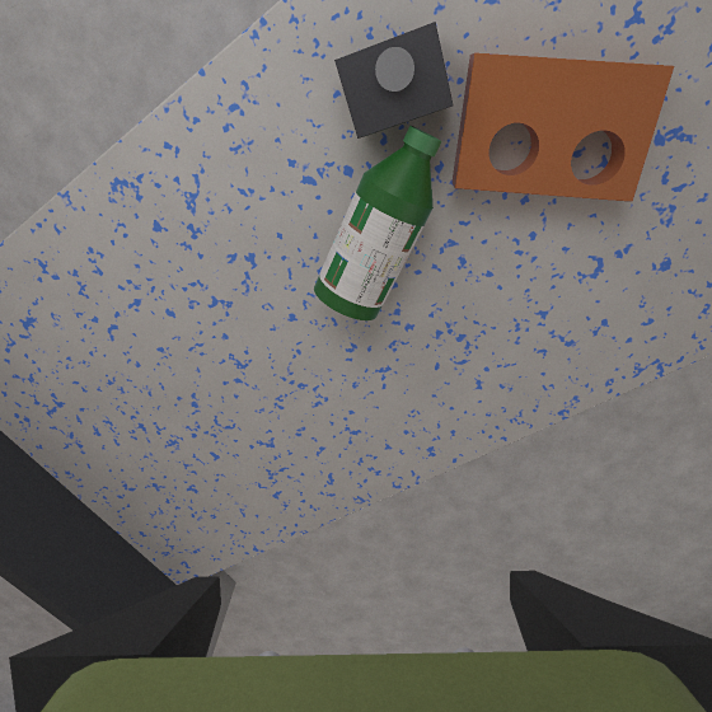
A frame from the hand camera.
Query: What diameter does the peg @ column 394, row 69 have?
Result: about 30 mm
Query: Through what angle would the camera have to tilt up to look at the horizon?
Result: about 62°
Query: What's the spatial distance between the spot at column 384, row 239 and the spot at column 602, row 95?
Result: about 205 mm
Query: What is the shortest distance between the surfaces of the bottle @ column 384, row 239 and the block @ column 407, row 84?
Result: about 4 mm
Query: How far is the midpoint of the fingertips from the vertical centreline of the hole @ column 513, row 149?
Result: about 129 mm
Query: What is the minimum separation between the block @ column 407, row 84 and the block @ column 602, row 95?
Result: about 13 mm
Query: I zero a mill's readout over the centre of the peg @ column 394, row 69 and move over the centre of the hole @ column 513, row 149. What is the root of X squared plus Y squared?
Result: about 118 mm
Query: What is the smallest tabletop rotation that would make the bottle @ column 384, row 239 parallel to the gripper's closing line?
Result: about 64°
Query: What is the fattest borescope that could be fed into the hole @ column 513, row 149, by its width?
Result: about 42 mm
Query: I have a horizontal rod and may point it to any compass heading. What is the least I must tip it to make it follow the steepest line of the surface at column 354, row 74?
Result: about 0°
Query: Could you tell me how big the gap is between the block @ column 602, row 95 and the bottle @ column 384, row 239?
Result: about 17 mm
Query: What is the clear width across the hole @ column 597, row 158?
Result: about 43 mm
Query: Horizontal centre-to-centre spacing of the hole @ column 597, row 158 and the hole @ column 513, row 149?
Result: about 71 mm
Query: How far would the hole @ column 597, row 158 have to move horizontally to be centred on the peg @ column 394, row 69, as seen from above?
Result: about 184 mm
